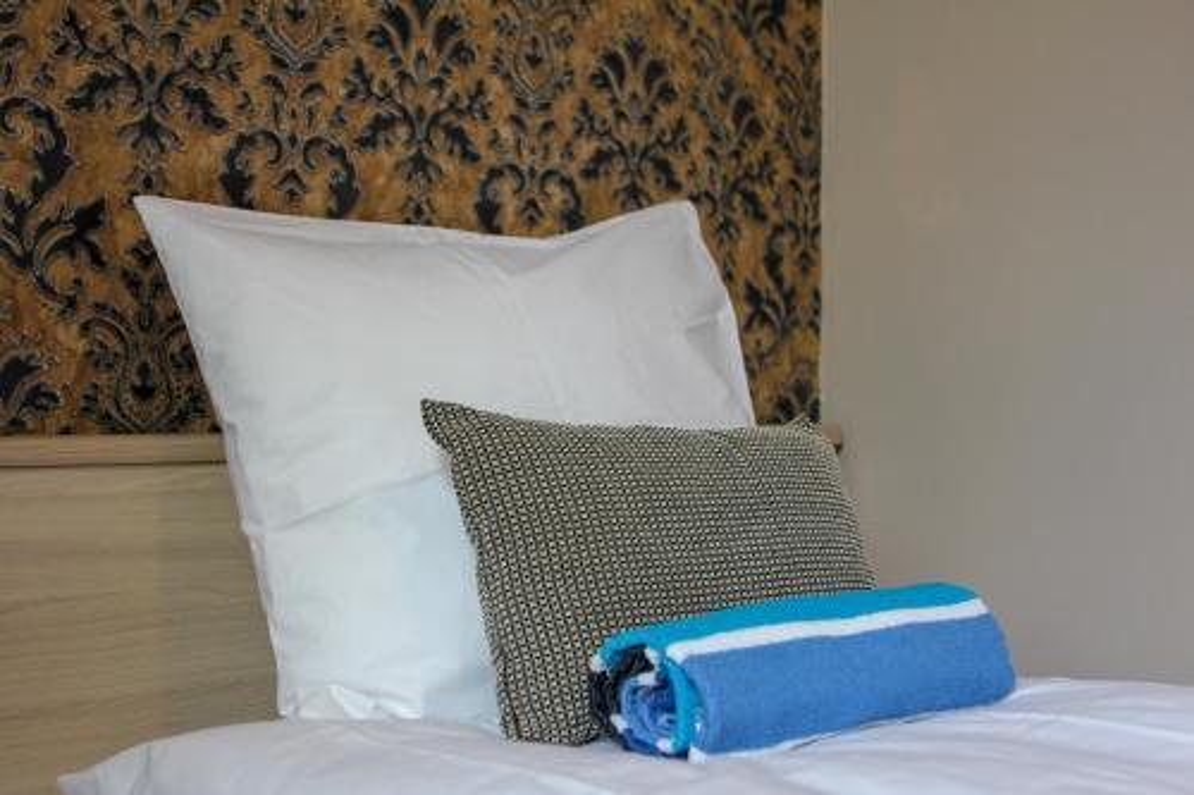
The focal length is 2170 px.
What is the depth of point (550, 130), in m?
3.678
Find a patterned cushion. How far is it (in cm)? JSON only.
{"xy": [634, 540], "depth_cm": 258.9}
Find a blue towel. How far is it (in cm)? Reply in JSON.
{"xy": [796, 669], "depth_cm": 242.3}
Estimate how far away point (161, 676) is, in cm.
294.4
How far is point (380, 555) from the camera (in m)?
2.735
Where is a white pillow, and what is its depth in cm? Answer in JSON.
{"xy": [366, 378], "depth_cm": 282.5}
